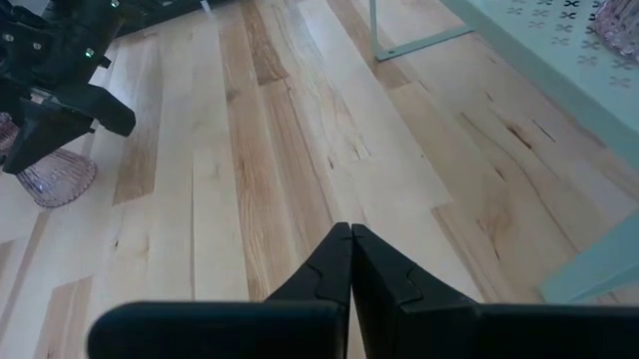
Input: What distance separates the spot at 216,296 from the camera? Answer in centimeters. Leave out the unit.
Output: 24.5
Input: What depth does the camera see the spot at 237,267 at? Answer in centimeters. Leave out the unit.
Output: 25.6
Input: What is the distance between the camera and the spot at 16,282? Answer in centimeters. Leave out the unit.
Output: 29.3
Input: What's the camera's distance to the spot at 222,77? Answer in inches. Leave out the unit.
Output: 16.6
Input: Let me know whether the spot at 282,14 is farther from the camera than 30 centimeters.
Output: Yes
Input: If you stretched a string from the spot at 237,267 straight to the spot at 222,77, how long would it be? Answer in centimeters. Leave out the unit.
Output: 27.0
